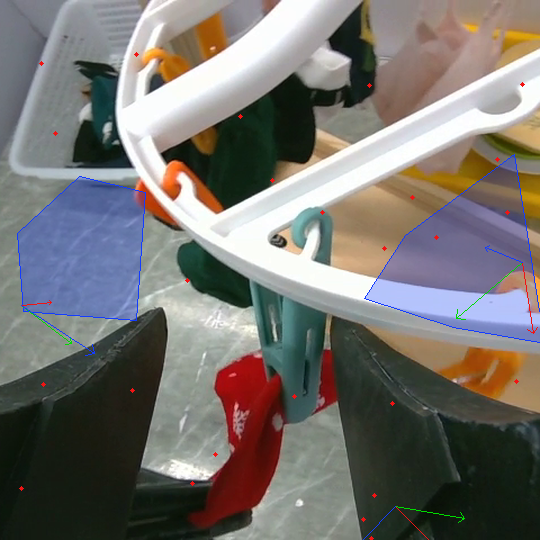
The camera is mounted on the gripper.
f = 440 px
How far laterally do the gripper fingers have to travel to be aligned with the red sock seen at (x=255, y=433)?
right by 0.4 cm
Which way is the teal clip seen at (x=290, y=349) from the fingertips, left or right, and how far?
right by 1.5 cm
